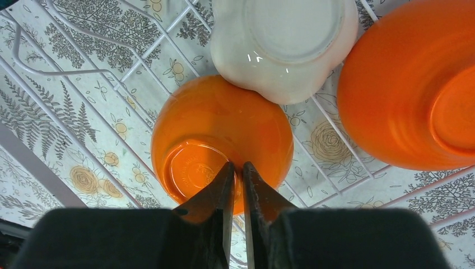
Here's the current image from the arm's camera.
Please determine whether the white bowl at (282, 40) exceeds 4 centimetres in straight-line distance from the gripper's fingertips.
(A) Yes (B) No
Answer: A
Measured directly from the gripper's fingertips, is the orange bowl at (220, 125) at most 6.9 centimetres away?
(A) Yes (B) No
Answer: A
